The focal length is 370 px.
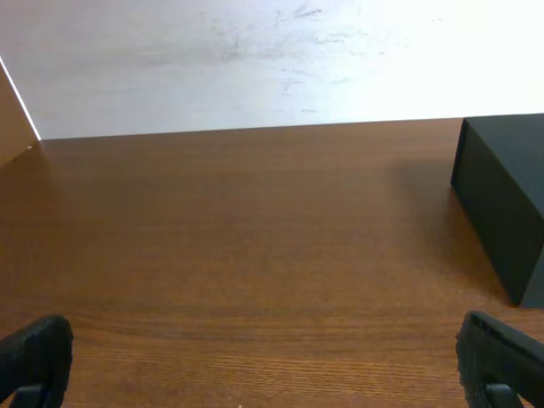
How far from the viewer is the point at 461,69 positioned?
21.29 inches

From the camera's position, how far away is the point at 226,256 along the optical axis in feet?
1.218

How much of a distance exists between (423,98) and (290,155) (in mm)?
234

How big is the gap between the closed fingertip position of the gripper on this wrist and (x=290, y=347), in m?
0.199

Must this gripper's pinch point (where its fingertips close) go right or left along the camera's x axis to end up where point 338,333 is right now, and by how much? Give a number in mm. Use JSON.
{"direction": "right", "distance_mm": 52}

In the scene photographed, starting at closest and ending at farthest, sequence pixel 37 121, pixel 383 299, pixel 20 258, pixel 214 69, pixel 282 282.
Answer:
pixel 383 299 → pixel 282 282 → pixel 20 258 → pixel 214 69 → pixel 37 121

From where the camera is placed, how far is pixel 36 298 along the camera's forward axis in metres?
0.351

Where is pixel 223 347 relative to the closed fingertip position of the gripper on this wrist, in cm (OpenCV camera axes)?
(-3.7, 7.8, 19.0)

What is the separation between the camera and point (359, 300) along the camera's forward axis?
0.307 metres

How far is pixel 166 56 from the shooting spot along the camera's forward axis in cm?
58.4

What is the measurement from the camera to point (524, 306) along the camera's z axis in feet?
0.926

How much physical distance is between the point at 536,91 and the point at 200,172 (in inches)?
20.32

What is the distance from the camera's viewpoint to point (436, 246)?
0.350 metres

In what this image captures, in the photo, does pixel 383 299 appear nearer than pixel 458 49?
Yes

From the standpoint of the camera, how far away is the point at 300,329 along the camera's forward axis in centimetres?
29.2

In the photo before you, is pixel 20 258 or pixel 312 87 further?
pixel 312 87

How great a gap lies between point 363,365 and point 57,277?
1.011 ft

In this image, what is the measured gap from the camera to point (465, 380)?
0.091m

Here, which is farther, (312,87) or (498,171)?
(312,87)

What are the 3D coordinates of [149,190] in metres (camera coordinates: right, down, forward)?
(-0.166, -0.018, 0.497)

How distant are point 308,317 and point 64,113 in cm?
60.8

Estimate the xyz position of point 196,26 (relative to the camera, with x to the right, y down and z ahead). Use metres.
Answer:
(-0.113, -0.267, 0.552)

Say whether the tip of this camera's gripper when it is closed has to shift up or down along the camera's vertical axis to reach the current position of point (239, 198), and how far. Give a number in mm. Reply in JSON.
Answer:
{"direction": "up", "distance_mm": 40}

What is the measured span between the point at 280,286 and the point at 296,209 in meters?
0.117

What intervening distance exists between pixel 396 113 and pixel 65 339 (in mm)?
590

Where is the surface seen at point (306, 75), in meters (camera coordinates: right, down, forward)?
(0.054, -0.201, 0.575)

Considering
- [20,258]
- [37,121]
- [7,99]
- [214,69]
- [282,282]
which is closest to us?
[282,282]
